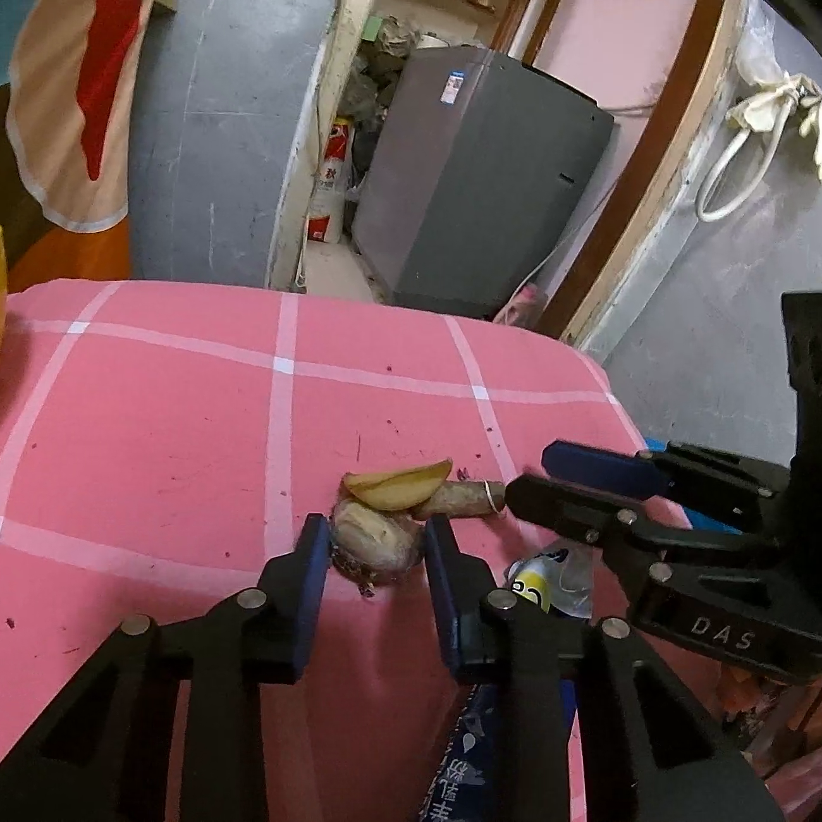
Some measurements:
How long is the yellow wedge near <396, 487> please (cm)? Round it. 3 cm
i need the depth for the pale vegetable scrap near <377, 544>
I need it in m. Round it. 0.12 m
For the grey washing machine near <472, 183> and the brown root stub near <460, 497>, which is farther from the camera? the grey washing machine
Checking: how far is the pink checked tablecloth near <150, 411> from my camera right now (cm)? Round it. 13 cm
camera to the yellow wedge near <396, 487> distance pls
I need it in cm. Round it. 13 cm
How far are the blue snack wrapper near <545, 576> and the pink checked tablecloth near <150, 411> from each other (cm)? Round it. 16 cm
